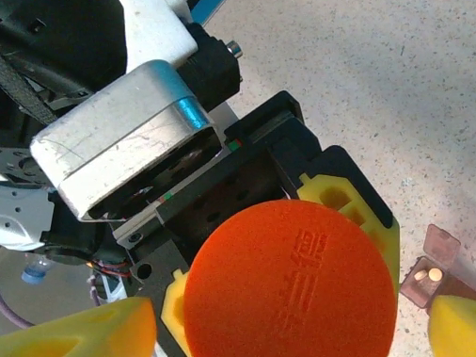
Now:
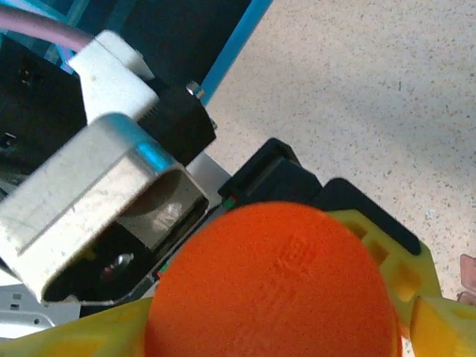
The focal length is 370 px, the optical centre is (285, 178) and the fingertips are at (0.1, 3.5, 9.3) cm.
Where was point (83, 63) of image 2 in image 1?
out of view
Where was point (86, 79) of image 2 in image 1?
[129, 11]
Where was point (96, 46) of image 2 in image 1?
out of view
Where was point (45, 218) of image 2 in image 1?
[91, 150]
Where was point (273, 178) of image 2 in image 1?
[279, 132]
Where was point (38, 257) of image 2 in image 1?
[82, 183]
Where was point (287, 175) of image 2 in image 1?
[292, 133]
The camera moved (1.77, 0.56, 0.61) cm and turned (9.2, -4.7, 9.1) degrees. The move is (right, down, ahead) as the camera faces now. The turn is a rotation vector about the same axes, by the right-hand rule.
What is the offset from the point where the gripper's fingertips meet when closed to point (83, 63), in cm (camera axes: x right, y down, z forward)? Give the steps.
In image 1: out of view, so can't triangulate
Depth ≈ 10.4 cm
Right of the camera = (x - centre x) * depth / focal length = (83 - 285) * 10.4 / 370 = -5.7 cm
Down from the camera = (y - centre y) * depth / focal length = (63 - 178) * 10.4 / 370 = -3.2 cm
Offset = (right, down, depth) - fingertips = (-5.7, -3.2, 10.4) - (0.1, 3.5, 9.3) = (-5.8, -6.7, 1.1) cm
Between the fingers? no
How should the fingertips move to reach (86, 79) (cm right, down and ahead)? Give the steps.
In image 1: (129, 11)
Lens distortion: small
Without the rotation = (129, 11) rotated by (-9.2, 4.7, -9.1) degrees = (153, 104)
Parallax in x = 153 - 86 = 67 px
Pixels from centre = 153 - 285 = -132 px
Depth = (focal length * move right - pixels from centre * move ahead) / parallax = (370 * 1.77 - (-132) * 0.61) / 67 = (654.9 - (-80.52)) / 67 = 735.42 / 67 = 11.0 cm
Right of the camera = (x - centre x) * depth / focal length = (86 - 285) * 11.0 / 370 = -5.9 cm
Down from the camera = (y - centre y) * depth / focal length = (79 - 178) * 11.0 / 370 = -2.9 cm
Offset = (right, down, depth) - fingertips = (-5.9, -2.9, 11.0) - (0.1, 3.5, 9.3) = (-6.0, -6.4, 1.7) cm
Between the fingers? no
